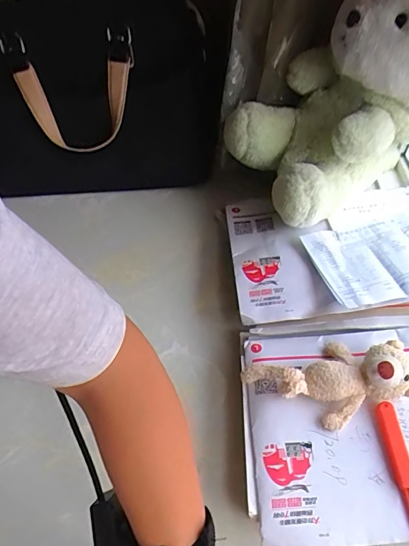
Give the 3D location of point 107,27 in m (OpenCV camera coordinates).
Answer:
(-0.138, -0.358, 0.702)

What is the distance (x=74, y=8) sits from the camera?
0.711 meters

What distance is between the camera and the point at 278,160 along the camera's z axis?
652mm

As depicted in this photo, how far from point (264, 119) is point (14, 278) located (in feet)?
1.624

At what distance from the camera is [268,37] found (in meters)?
0.639

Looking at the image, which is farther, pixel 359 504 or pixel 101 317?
pixel 359 504

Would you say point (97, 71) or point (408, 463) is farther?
point (97, 71)

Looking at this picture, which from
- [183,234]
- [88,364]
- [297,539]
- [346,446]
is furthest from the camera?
[183,234]

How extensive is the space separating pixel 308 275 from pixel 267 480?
273 millimetres

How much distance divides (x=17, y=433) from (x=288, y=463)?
32.9 centimetres

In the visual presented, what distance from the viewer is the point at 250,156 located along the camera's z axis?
630 millimetres

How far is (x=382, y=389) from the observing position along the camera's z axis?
0.432 meters

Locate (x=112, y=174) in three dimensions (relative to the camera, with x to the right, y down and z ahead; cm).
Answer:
(-15.0, -15.9, 75.4)

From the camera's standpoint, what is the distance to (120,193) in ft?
2.528

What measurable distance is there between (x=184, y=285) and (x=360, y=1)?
0.417m

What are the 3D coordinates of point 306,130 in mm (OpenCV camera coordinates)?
(146, -198, 615)

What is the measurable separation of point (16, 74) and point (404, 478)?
770 millimetres

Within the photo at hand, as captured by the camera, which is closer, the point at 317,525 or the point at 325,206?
the point at 317,525

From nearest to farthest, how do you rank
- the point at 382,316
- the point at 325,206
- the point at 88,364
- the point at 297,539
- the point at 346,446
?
the point at 88,364
the point at 297,539
the point at 346,446
the point at 382,316
the point at 325,206

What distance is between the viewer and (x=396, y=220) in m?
0.609

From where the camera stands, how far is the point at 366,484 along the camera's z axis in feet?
1.317

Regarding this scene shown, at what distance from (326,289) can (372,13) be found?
1.003 feet

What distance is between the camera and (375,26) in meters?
0.497
